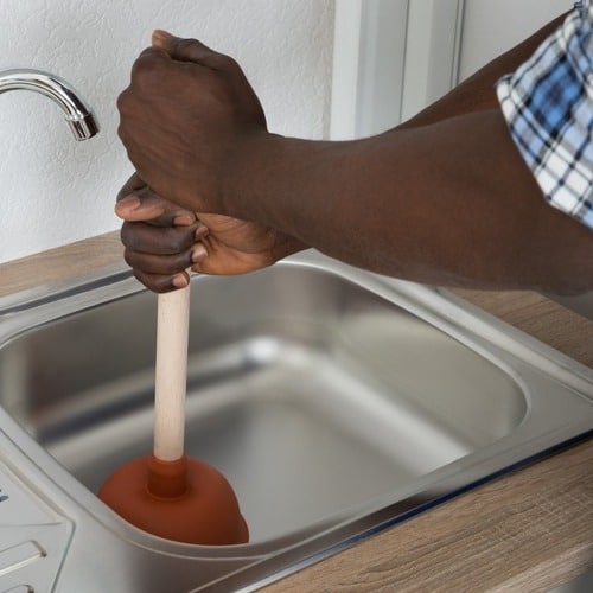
(1) I'm wondering whether the plunger wooden handle is less wide than 0.04 feet.
Solution: no
